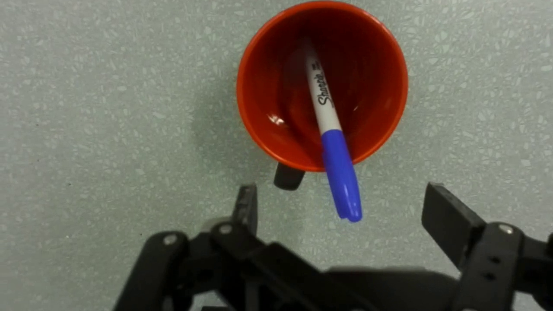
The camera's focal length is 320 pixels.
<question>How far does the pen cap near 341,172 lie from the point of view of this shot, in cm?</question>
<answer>16.4</answer>
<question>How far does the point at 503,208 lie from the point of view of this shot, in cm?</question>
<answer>27.0</answer>
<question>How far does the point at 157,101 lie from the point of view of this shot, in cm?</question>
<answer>26.3</answer>
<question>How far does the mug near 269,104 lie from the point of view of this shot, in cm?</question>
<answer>22.5</answer>
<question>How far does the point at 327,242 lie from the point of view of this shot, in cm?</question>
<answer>29.5</answer>
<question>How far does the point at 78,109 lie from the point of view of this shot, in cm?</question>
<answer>27.1</answer>
